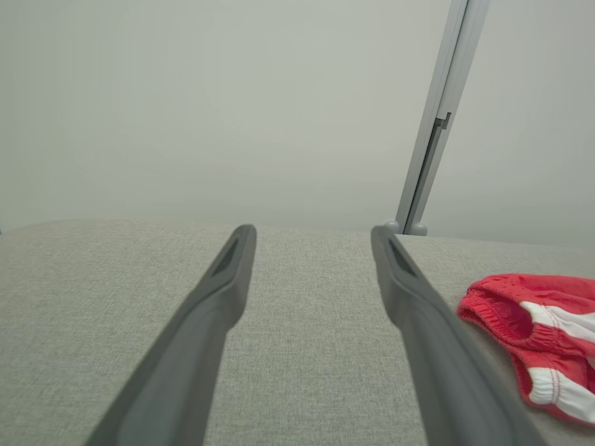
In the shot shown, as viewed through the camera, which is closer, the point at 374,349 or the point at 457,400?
the point at 457,400

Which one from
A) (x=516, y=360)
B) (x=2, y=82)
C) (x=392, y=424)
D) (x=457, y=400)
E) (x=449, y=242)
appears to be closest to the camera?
(x=457, y=400)

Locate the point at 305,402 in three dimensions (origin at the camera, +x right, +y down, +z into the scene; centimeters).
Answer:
(0.5, 11.6, 19.8)

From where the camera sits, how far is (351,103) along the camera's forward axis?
0.586 m

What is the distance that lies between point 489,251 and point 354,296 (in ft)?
0.760

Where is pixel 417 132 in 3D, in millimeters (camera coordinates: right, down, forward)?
(251, -189, 610)

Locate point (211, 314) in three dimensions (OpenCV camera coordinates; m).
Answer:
(-0.020, 0.021, 0.074)

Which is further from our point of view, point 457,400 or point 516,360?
point 516,360

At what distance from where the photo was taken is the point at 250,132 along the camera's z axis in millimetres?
623

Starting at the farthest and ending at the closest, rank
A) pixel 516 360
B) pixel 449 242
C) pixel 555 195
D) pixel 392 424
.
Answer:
pixel 555 195 > pixel 449 242 > pixel 516 360 > pixel 392 424

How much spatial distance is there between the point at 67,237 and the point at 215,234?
0.552 ft

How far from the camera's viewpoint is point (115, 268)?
1.032ft

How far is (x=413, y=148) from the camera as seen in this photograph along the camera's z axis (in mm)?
628

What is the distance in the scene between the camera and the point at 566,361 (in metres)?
0.187

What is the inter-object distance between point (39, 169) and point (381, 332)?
0.782 m

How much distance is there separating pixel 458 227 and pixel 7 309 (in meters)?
0.787

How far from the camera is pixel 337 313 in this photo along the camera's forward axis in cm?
26.6

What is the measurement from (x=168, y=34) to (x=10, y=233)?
401 millimetres

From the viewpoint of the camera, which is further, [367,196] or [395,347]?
[367,196]

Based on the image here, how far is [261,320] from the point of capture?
25.8 cm

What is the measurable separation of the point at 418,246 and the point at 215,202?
0.469 meters

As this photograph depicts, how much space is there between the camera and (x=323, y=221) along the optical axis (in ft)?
2.341

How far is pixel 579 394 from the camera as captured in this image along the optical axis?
0.567 ft
